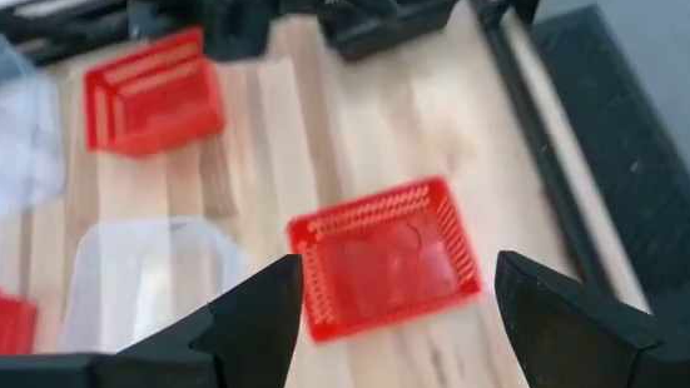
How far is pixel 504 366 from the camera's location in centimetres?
35.4

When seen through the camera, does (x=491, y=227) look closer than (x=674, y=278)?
Yes

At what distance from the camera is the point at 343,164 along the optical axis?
0.446 m

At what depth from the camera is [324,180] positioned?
0.445 m

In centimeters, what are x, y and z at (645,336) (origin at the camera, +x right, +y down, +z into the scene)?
(4.7, 2.2, 6.0)

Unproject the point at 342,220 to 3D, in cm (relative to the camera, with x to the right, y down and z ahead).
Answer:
(-0.2, 2.6, 39.0)

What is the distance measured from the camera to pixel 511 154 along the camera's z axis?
1.350 ft

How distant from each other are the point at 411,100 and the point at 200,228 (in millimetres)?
274

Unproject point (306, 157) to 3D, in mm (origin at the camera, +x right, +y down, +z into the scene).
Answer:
(-43, -41, 459)

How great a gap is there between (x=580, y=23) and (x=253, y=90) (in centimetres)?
63.2

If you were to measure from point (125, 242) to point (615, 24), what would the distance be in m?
1.571

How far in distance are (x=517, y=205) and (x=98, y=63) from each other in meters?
0.567

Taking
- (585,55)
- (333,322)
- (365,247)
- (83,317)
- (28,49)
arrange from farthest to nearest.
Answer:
(585,55), (28,49), (83,317), (365,247), (333,322)

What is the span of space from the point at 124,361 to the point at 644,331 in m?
0.073

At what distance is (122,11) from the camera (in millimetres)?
569

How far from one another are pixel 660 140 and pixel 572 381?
0.760 meters

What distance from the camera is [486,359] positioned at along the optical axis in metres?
0.358

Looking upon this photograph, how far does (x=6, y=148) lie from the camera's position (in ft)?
1.807

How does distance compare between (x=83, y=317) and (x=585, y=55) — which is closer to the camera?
(x=83, y=317)

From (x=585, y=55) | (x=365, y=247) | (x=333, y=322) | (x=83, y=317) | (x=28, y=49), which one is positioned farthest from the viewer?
(x=585, y=55)

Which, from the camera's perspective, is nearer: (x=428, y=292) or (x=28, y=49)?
(x=428, y=292)

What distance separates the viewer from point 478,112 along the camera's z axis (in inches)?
17.08

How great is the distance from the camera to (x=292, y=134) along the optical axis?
47.1 centimetres
